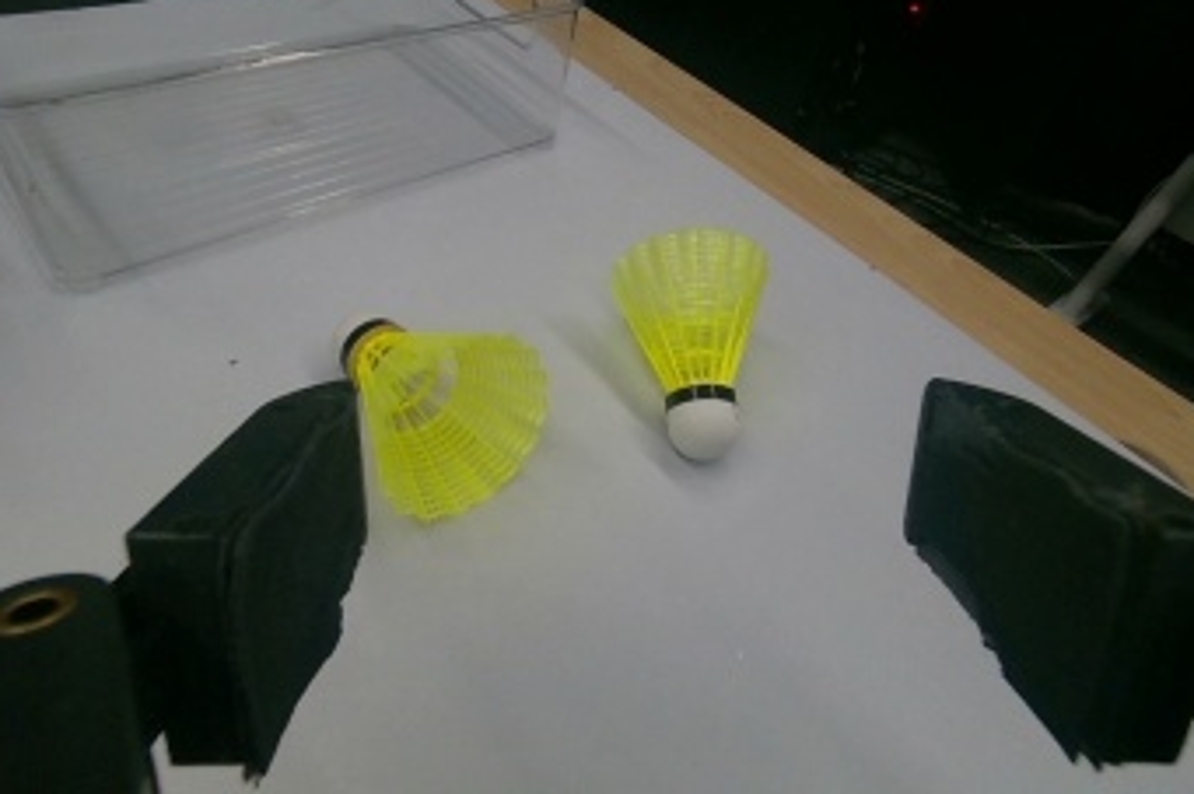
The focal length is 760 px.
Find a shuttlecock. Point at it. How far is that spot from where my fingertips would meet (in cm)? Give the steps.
Where the fingertips would meet: at (629, 418), depth: about 11.2 cm
Shuttlecock: at (691, 274), depth: about 28.5 cm
Ahead = object depth - fingertip depth = 28.5 - 11.2 = 17.3 cm
Right of the fingertips: about 3.7 cm
Down from the fingertips: about -4.4 cm
Straight-line distance = sqrt(ahead^2 + right^2 + down^2) = sqrt(17.3^2 + 3.7^2 + (-4.4)^2) = 18.2 cm
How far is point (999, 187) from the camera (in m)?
1.653
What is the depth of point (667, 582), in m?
0.252
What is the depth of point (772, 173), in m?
0.472
